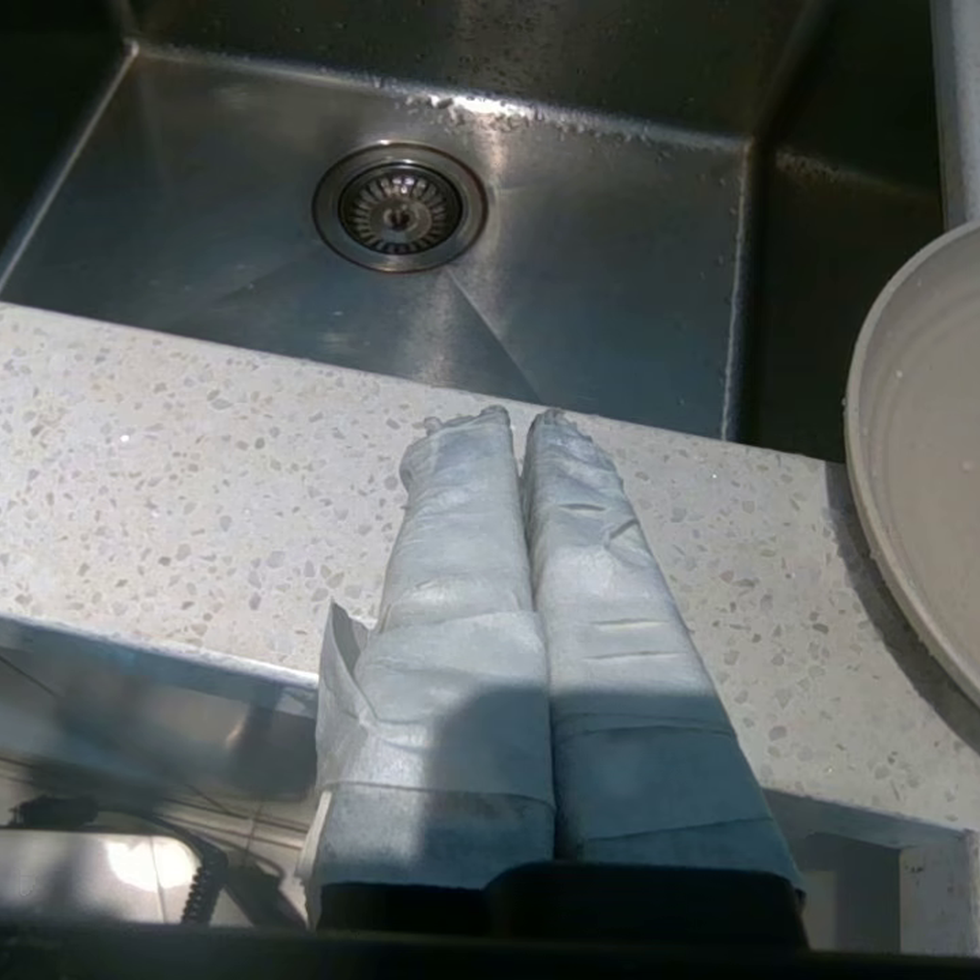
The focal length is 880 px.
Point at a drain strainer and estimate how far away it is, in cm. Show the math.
Pixel: (398, 195)
Edges: (315, 208), (483, 208)
Size in pixels = 483 - 315 = 168 px
Actual size: about 11.3 cm
Distance from the camera = focal length * actual size / size in pixels = 880 * 11.3 / 168 = 59.2 cm
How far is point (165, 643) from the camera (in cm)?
22.1
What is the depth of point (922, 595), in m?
0.22
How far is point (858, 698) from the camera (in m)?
0.23
